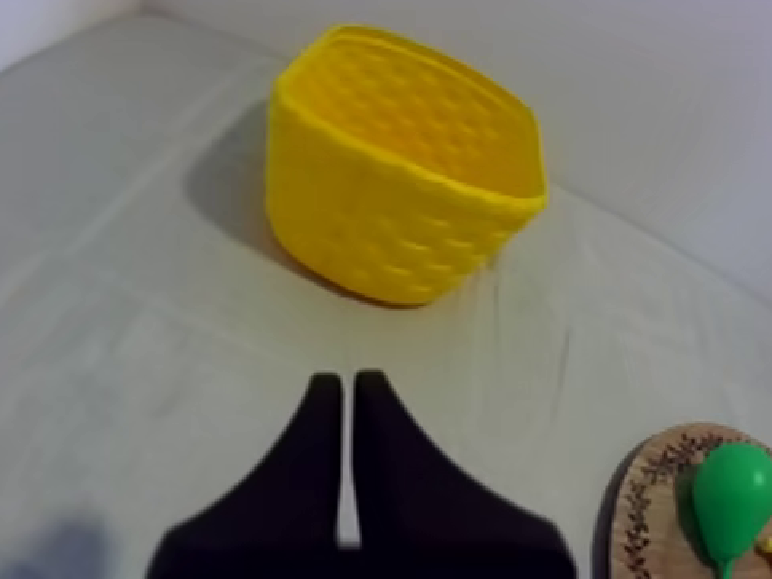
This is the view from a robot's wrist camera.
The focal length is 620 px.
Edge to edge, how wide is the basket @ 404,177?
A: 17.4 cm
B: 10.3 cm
A
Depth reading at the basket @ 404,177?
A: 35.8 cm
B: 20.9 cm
A
